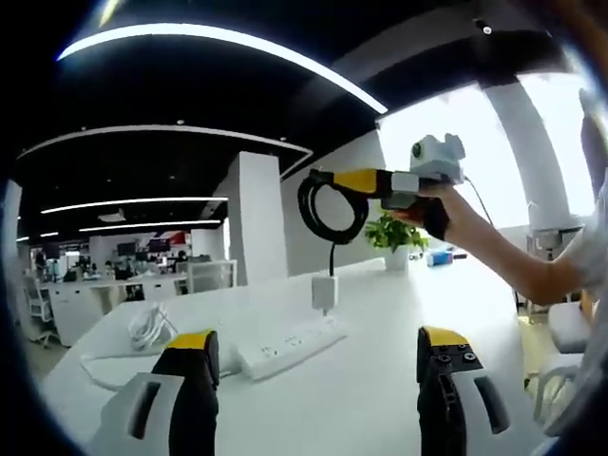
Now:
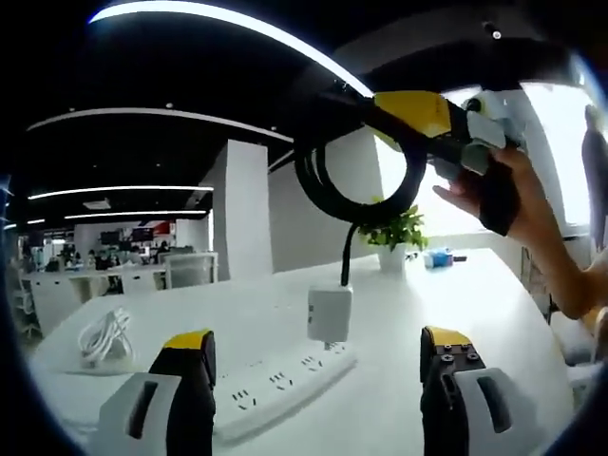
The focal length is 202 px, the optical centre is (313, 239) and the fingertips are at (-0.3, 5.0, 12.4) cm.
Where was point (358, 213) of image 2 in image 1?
[335, 236]
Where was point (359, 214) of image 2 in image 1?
[336, 236]
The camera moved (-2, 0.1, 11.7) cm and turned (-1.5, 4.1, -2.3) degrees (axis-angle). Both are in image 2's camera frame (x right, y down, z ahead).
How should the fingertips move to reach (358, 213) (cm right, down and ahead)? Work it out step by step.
Match in image 1: (335, 236)
Lens distortion: small
Corrected for the turn = (335, 236) rotated by (1.5, -4.1, 2.3) degrees = (321, 231)
Shift in x = 321 - 358 = -37 px
Pixels from centre = 321 - 313 = 8 px
Depth = (focal length * move right - pixels from centre * move ahead) / shift = (202 * (-2) - 8 * 11.7) / (-37) = (-404 - 93.6) / (-37) = -497.6 / (-37) = 13.4 cm
Right of the camera = (x - centre x) * depth / focal length = (358 - 313) * 13.4 / 202 = 3.0 cm
Down from the camera = (y - centre y) * depth / focal length = (213 - 239) * 13.4 / 202 = -1.7 cm
Offset = (right, down, depth) - fingertips = (3.0, -1.7, 13.4) - (-0.3, 5.0, 12.4) = (3.3, -6.7, 1.0) cm
Between the fingers? no
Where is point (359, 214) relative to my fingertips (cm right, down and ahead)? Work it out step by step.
Match in image 1: (336, 236)
Lens distortion: small
Corrected for the turn = (336, 236) rotated by (1.5, -4.1, 2.3) degrees = (322, 231)
Shift in x = 322 - 359 = -37 px
Pixels from centre = 322 - 313 = 9 px
Depth = (focal length * move right - pixels from centre * move ahead) / shift = (202 * (-2) - 9 * 11.7) / (-37) = (-404 - 105.3) / (-37) = -509.3 / (-37) = 13.8 cm
Right of the camera = (x - centre x) * depth / focal length = (359 - 313) * 13.8 / 202 = 3.1 cm
Down from the camera = (y - centre y) * depth / focal length = (214 - 239) * 13.8 / 202 = -1.7 cm
Offset = (right, down, depth) - fingertips = (3.1, -1.7, 13.8) - (-0.3, 5.0, 12.4) = (3.4, -6.7, 1.4) cm
Between the fingers? no
